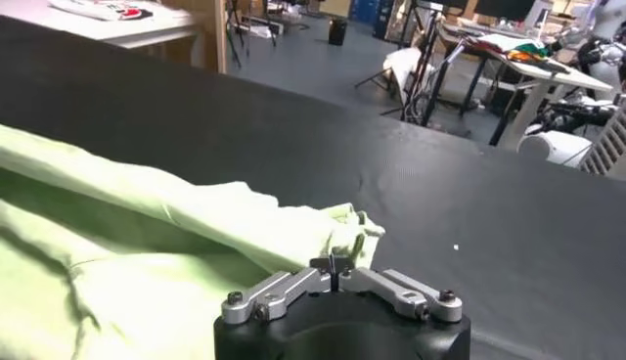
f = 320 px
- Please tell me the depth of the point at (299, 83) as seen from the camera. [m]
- approximately 3.226 m
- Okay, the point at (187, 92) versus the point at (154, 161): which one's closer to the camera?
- the point at (154, 161)
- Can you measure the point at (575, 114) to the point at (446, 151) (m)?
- approximately 1.042 m
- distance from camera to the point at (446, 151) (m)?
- approximately 0.537 m
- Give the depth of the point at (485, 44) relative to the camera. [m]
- approximately 1.620 m
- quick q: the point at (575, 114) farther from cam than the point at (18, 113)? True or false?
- true
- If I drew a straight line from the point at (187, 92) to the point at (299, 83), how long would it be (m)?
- approximately 2.792 m
